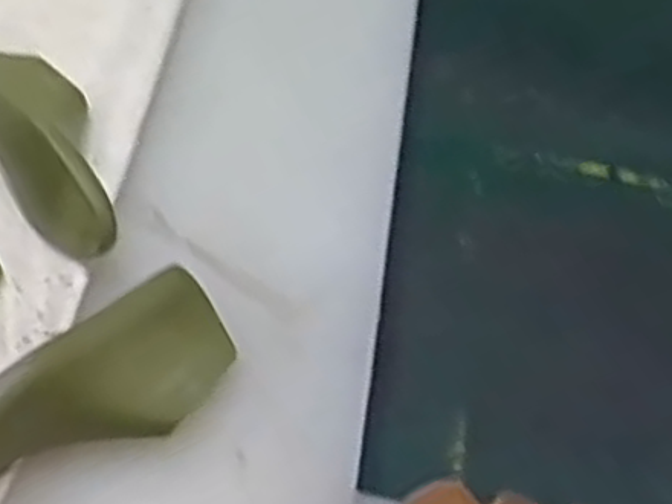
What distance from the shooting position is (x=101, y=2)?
100.5cm

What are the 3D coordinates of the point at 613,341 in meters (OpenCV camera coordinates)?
(0.228, 0.073, 0.928)

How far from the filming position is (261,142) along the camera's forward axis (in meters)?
0.948

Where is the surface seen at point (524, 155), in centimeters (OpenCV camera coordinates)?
(17.9, -9.7, 104.8)

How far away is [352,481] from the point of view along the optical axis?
28.86 inches

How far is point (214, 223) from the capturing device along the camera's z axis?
0.910m

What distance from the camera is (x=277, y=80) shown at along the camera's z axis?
3.238ft

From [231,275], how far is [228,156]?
181 mm

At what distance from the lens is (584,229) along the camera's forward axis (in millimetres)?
1001

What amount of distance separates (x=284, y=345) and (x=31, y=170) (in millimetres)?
241

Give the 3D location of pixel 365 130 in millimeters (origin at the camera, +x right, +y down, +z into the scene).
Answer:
(25, -114, 967)

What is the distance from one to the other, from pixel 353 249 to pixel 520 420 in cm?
19.3

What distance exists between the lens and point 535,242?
965 millimetres

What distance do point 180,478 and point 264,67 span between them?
44.5 cm

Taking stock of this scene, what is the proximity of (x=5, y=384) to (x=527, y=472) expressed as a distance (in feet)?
1.488

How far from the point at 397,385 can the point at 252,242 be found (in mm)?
179

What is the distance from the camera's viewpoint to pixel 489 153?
103.4cm

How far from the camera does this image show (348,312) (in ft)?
2.773
